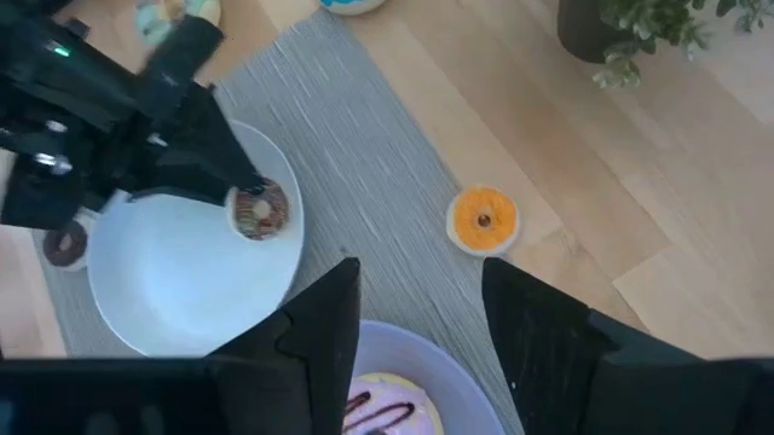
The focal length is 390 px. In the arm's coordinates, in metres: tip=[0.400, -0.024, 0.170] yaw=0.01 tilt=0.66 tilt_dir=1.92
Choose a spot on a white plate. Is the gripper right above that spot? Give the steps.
White plate: at (189, 282)
Where the gripper would land: (465, 307)
Gap right in the image ≈ -0.229 m
Gap up in the image ≈ 0.020 m
Image right, in the arm's axes = (cos(yaw), sin(yaw)) = (cos(0.01), sin(0.01)) = (1.000, 0.010)
Image up, in the arm's axes = (-sin(yaw), cos(yaw)) = (-0.010, 1.000)
Move = gap right · image right + gap up · image up = -0.229 · (1.000, 0.010) + 0.020 · (-0.010, 1.000) = (-0.229, 0.018) m
Target = tip + move = (0.400, -0.024) + (-0.229, 0.018) = (0.171, -0.006) m
Distance to move = √((-0.229)² + 0.018²) = 0.230 m
Lined up (within 0.02 m)? 0.230 ≥ 0.02, so no
